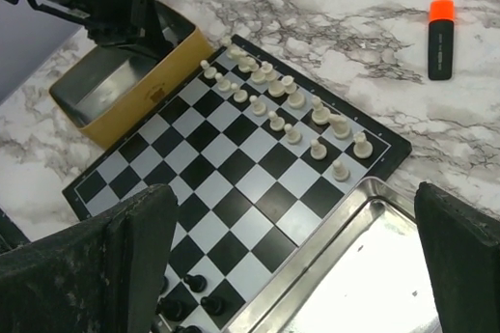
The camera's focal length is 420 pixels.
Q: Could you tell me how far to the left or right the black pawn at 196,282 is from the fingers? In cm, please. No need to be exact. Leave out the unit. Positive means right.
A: -9
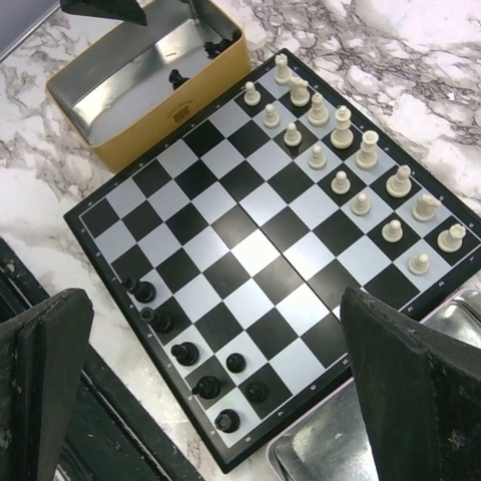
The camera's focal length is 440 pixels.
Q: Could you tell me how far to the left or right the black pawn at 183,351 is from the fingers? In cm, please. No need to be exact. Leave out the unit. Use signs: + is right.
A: -3
